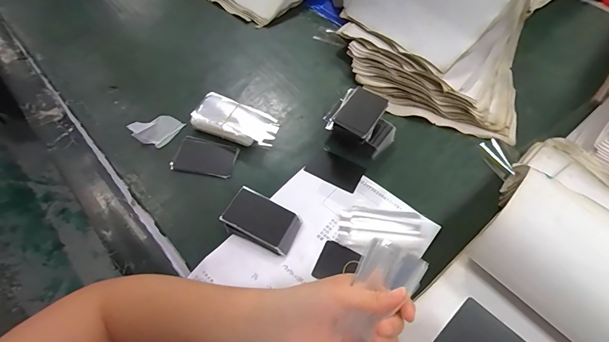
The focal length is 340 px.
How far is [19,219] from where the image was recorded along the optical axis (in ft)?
4.089

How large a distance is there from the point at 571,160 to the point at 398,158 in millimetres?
256

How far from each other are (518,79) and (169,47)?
70.5 centimetres

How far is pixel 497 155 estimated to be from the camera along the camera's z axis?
0.564m

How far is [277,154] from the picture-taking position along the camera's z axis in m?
0.530

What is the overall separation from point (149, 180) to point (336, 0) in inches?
22.47

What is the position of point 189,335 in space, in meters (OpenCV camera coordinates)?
(-0.116, 0.167, 0.344)

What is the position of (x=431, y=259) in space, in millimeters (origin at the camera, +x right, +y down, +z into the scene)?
(169, 118, 453)

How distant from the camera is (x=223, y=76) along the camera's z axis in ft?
1.958

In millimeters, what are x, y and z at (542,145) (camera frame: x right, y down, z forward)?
(377, -41, 539)

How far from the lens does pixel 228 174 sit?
19.68 inches

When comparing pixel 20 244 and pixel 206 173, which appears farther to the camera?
pixel 20 244

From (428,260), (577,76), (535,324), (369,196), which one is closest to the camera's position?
(535,324)

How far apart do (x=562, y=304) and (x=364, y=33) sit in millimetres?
534

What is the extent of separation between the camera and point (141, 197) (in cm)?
47.6

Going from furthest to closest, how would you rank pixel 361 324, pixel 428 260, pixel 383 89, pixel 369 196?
pixel 383 89, pixel 369 196, pixel 428 260, pixel 361 324

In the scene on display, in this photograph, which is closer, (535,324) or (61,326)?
(61,326)

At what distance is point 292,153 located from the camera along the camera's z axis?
0.530m

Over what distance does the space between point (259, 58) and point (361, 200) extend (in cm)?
34.3

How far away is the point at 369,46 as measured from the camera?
638 millimetres

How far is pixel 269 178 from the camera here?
0.506 meters

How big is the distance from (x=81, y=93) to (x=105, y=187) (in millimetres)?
222

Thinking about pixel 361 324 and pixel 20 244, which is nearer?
pixel 361 324
